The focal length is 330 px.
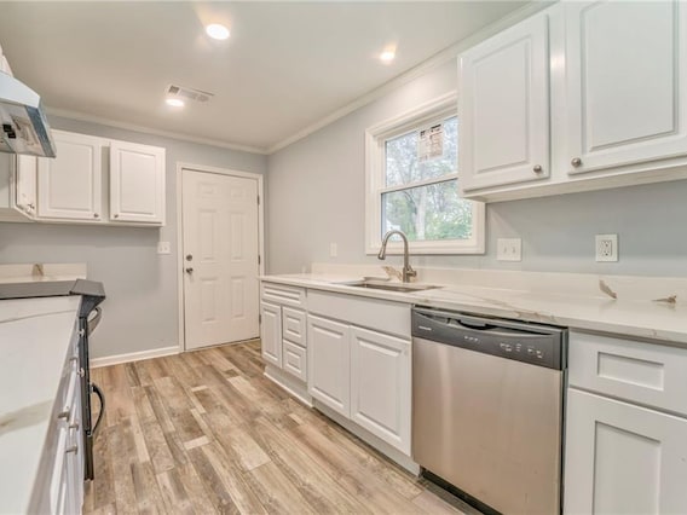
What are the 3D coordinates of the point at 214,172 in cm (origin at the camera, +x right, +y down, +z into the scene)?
(-150, -99, 376)

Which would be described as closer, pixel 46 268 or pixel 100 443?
pixel 100 443

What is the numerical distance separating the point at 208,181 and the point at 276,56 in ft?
6.40

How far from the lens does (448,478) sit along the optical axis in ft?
4.89

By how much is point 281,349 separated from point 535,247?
1.86 meters

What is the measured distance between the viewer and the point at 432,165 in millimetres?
2388

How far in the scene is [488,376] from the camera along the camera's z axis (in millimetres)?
1336

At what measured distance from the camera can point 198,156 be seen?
12.0ft

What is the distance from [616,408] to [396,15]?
203 centimetres

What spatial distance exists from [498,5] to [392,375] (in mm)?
2028

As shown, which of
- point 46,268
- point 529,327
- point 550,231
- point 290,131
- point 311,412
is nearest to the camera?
point 529,327

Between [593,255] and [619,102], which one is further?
[593,255]

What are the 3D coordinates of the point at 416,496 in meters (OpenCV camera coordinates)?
(0.33, 1.09, 1.53)

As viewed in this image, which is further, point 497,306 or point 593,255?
point 593,255

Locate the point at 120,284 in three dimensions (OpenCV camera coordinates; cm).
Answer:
(-222, 27, 317)

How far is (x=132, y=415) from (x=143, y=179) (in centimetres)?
204

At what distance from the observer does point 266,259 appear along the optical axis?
165 inches

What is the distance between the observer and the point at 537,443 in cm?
122

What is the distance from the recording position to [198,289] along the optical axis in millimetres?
3655

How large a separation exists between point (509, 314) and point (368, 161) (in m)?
1.84

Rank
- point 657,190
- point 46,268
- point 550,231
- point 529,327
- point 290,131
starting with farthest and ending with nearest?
1. point 290,131
2. point 46,268
3. point 550,231
4. point 657,190
5. point 529,327

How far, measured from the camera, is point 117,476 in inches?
62.6

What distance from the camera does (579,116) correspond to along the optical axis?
1379 millimetres
